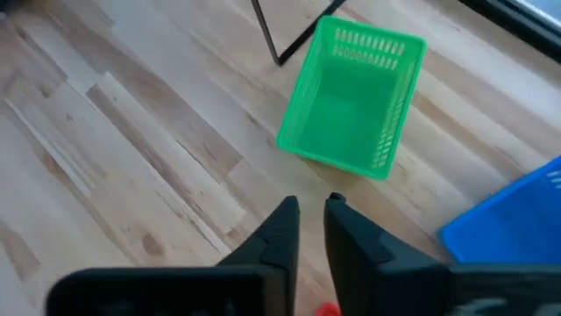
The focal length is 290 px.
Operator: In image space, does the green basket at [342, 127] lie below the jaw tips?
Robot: No
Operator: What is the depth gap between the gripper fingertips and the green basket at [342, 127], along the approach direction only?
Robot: 23.4 centimetres
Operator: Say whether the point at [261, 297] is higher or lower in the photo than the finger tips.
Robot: Lower
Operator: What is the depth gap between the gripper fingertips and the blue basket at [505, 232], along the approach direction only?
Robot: 15.5 centimetres
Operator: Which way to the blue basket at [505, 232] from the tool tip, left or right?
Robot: Right
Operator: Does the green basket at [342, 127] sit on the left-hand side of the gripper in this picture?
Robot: No
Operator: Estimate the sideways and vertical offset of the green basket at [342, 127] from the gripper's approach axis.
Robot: Right 5.5 centimetres / down 2.8 centimetres
